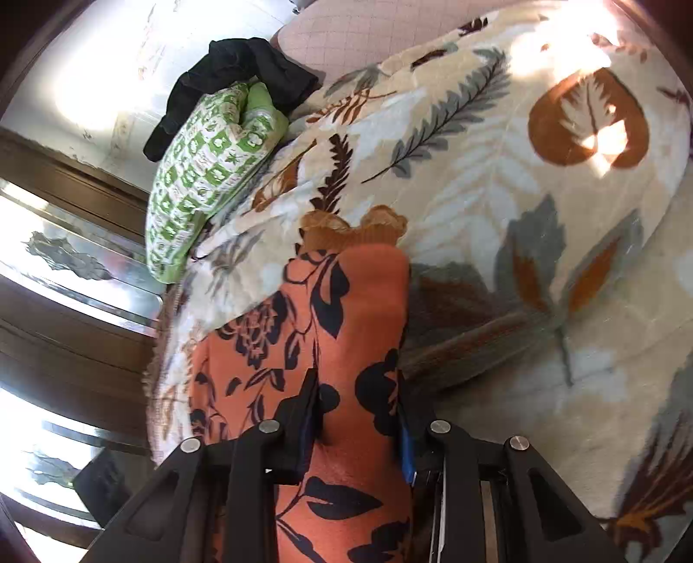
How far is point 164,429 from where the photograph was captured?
41.4 centimetres

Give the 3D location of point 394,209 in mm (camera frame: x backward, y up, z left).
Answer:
(-205, 78, -35)

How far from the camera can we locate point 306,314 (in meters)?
0.147

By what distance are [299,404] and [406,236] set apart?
0.472 ft

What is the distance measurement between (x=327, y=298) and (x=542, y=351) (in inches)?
4.26

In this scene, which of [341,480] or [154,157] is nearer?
[341,480]

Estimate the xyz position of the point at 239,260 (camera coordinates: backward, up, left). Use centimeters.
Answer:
(-36.8, 6.7, 16.6)

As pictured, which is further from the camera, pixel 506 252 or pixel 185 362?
pixel 185 362

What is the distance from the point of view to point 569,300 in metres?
0.098

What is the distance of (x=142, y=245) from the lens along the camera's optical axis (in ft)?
2.859

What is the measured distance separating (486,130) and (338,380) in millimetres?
219

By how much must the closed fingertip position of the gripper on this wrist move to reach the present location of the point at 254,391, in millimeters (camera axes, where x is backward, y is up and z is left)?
(-31, -20, 64)

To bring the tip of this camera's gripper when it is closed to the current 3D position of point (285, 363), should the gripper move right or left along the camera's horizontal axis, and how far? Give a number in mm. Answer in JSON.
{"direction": "left", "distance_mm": 40}

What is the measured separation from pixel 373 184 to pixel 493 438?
0.224m

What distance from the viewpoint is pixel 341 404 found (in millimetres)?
93

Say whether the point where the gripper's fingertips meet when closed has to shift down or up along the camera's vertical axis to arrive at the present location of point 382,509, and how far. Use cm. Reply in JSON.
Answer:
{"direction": "down", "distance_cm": 4.0}

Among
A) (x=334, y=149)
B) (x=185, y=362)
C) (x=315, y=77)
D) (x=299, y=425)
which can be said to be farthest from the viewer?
(x=185, y=362)

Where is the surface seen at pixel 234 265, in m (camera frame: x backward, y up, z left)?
(-0.376, 0.062, 0.178)

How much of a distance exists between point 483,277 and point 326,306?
9.7cm

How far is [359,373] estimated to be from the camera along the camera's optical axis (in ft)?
0.313

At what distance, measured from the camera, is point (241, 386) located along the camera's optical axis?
174mm

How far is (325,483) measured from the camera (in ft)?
0.277

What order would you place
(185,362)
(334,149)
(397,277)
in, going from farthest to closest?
(185,362) → (334,149) → (397,277)

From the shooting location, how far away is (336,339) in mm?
101

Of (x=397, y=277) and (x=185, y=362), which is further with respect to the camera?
(x=185, y=362)

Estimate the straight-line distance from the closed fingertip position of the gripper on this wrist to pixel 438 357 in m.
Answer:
0.048

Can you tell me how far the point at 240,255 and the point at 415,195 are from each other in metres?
0.282
